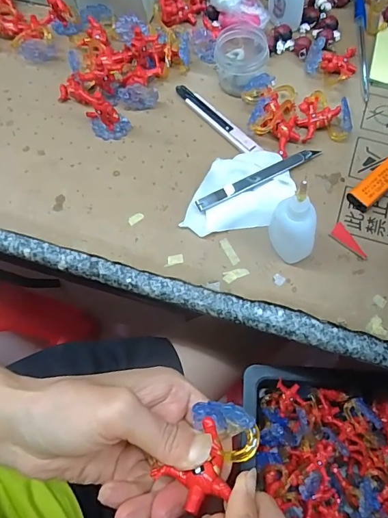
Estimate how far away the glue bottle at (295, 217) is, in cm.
30.3
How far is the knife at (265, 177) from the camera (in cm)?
36.7
